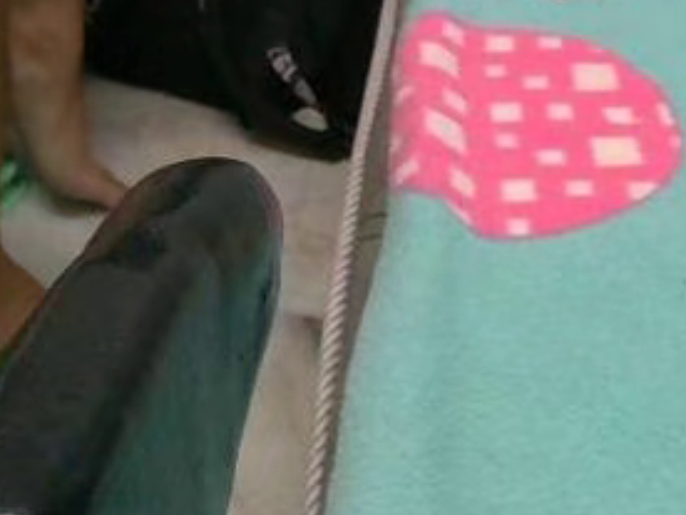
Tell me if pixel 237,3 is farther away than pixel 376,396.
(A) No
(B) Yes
B
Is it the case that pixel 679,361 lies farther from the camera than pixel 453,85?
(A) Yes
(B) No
B
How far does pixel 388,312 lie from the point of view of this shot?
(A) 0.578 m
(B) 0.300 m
B
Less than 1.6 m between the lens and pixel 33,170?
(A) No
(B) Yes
B
